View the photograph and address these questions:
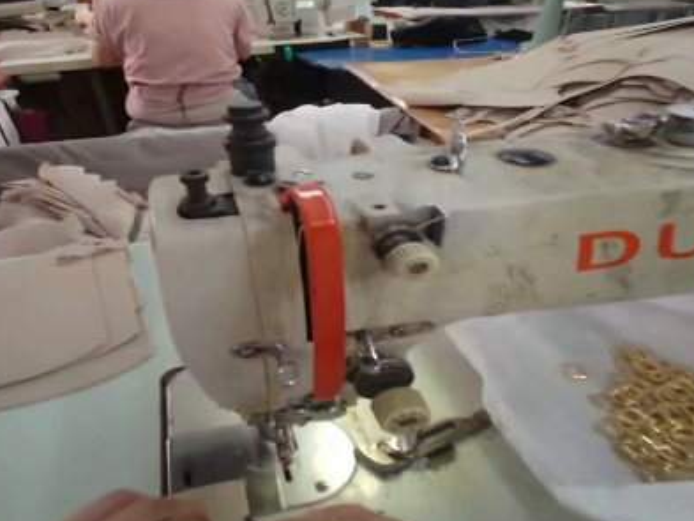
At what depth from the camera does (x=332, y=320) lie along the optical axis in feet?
0.56

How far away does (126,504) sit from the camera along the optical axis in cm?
25.8

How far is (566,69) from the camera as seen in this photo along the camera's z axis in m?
0.95

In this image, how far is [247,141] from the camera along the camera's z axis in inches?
8.01

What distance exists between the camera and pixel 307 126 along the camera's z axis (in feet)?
3.28

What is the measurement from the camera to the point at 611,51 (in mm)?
932

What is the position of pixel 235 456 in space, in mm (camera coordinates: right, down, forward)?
(-61, 138, 336)

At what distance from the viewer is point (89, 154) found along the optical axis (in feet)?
3.02

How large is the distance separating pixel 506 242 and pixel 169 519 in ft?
0.66

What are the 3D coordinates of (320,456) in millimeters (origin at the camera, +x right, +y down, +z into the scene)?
(-15, 137, 338)

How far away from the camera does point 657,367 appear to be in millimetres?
396

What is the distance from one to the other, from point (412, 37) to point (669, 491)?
1.91 m

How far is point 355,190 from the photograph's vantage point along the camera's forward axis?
0.665 ft

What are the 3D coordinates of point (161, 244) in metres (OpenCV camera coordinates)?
(-0.061, -0.007, 0.184)
